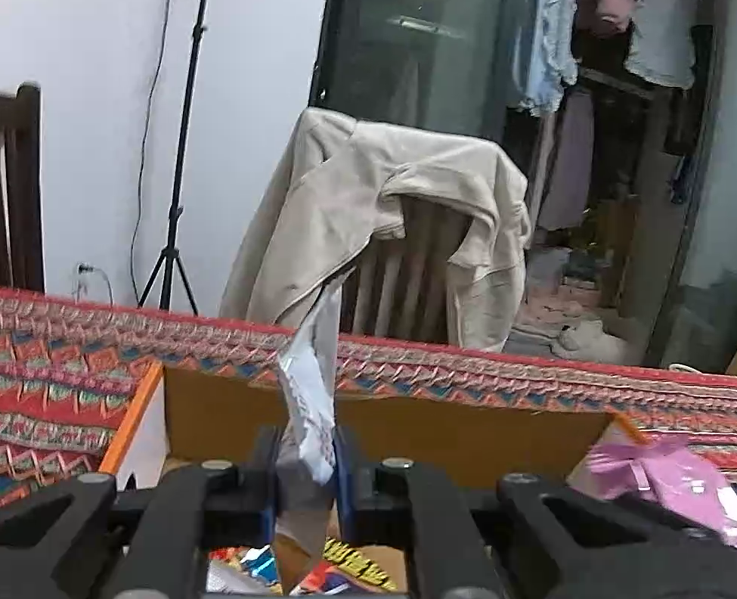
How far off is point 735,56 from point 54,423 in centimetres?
275.7

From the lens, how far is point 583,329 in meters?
2.953

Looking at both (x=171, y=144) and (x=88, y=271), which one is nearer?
(x=88, y=271)

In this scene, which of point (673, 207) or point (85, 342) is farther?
point (673, 207)

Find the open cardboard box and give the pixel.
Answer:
(238, 402)

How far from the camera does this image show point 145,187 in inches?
63.18

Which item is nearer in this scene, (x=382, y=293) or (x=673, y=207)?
(x=382, y=293)

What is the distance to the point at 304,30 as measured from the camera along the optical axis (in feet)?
5.466

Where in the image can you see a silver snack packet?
(310, 402)

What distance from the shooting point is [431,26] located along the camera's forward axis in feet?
6.097

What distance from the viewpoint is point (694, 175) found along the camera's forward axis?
2178mm

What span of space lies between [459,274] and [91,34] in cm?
100.3

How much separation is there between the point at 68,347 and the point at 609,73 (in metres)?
3.310

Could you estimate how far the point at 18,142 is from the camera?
2.854ft

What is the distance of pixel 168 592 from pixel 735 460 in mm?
610

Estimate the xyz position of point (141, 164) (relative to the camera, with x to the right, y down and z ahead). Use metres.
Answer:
(-0.675, -0.410, 1.572)

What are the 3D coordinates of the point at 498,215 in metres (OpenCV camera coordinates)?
(0.268, -0.170, 1.134)

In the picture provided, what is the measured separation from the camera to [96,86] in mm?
1201

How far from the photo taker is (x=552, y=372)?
621 mm
